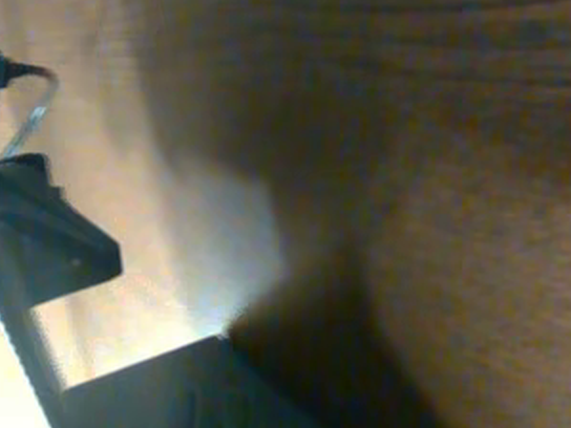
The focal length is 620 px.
Camera distance of the spot at pixel column 283, row 115 (centimeters)? Number only.

19.8

Distance from camera: which is greater, the spot at pixel column 256, row 27 or the spot at pixel column 493, row 190?

spot at pixel column 256, row 27

Depth estimate for the spot at pixel column 102, row 132, please. Measure in centimeters. Number only.

41.7

Is the spot at pixel column 478, row 228 or the spot at pixel column 298, row 81 the nearer one?

spot at pixel column 478, row 228

Estimate the camera's range to the spot at pixel column 316, row 144. Measure in centimeters. Number only.

18.8

